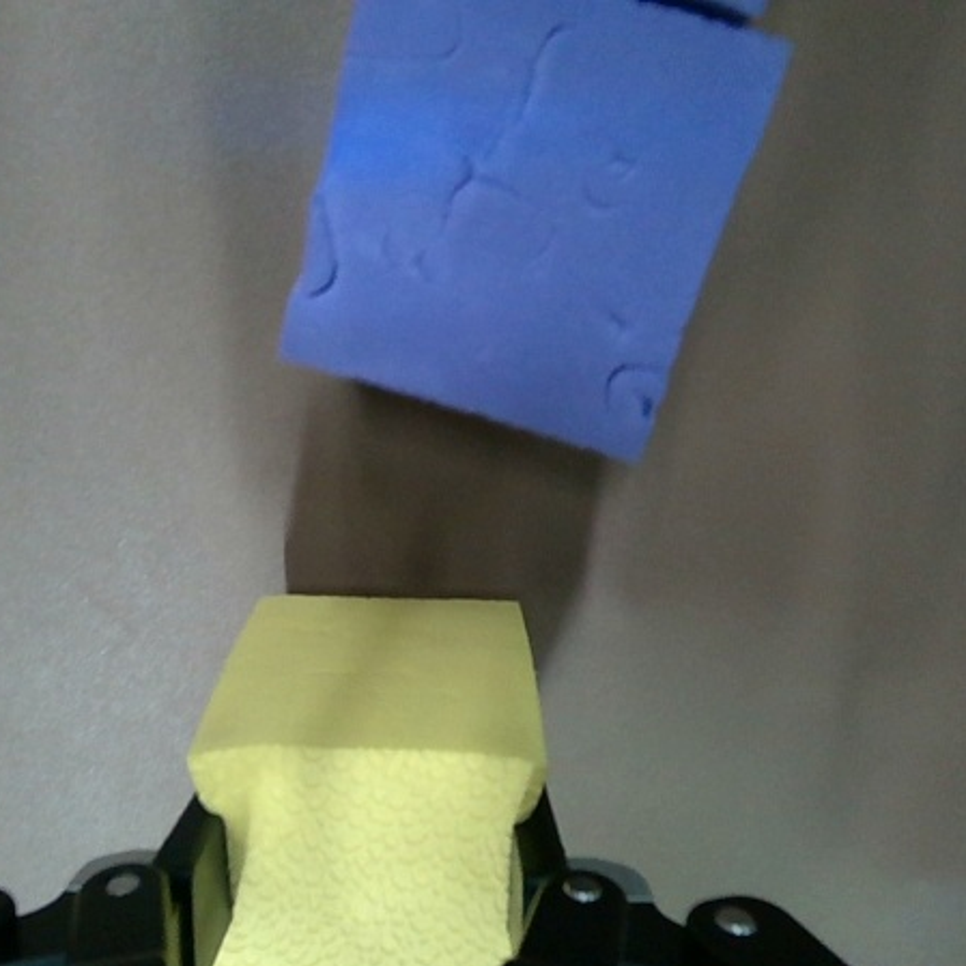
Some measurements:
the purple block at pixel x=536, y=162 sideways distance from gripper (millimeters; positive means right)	26
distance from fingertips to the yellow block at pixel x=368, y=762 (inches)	1.5
